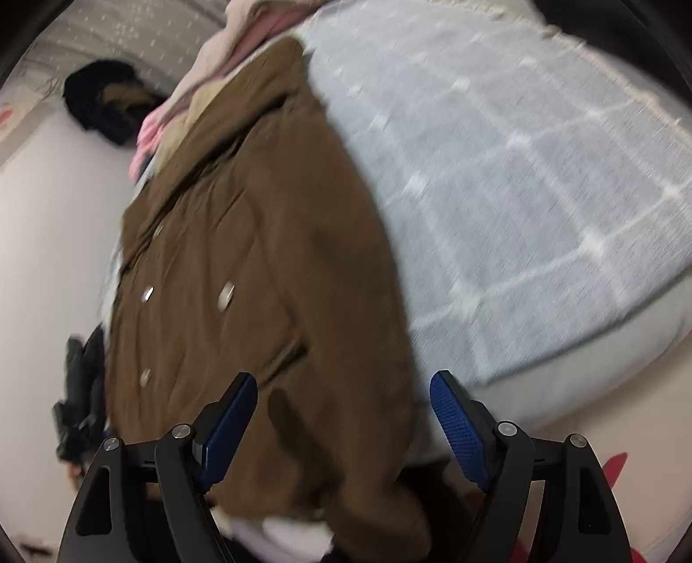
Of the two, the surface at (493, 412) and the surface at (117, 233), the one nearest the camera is the surface at (493, 412).
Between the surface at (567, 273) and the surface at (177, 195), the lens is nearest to the surface at (567, 273).
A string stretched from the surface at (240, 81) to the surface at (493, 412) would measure 53.5 cm.
